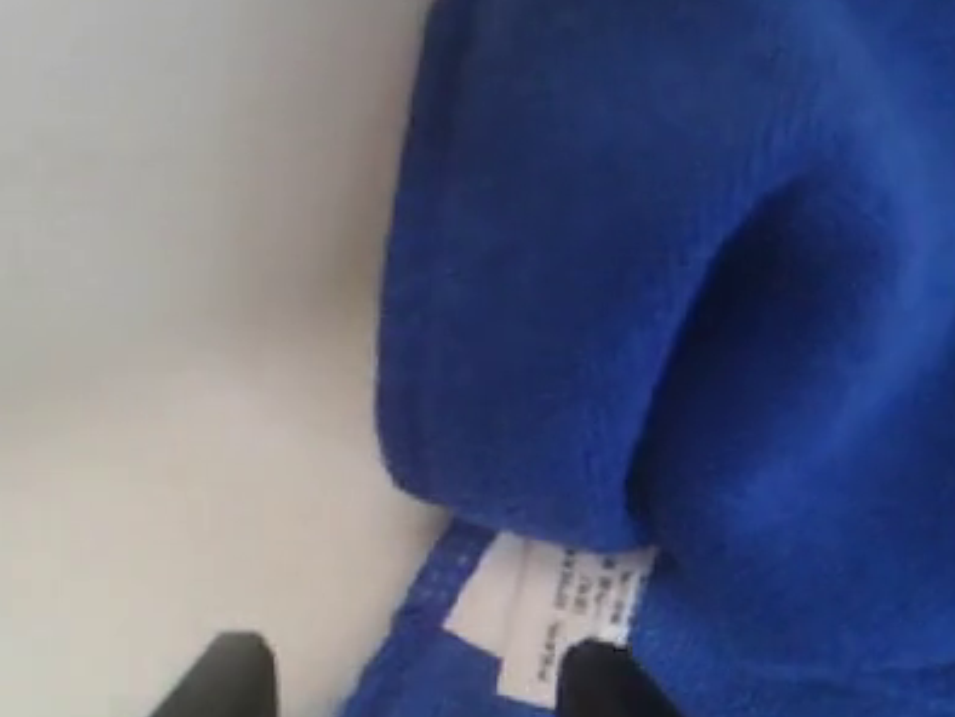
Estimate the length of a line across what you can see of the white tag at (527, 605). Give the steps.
Real size ≈ 2.1 cm
Opposite edges: (467, 585), (627, 640)
Size in the image = √((627 − 467)² + (640 − 585)²) = 169 px
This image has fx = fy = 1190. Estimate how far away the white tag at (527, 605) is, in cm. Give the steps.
Depth = focal length × real size ÷ size in the image = 1190 × 2.1 ÷ 169 = 14.8 cm
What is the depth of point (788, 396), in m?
0.143
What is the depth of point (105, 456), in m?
0.143
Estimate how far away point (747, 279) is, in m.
0.143
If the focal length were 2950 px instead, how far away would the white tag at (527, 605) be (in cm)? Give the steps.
Depth = focal length × real size ÷ size in the image = 2950 × 2.1 ÷ 169 = 36.7 cm
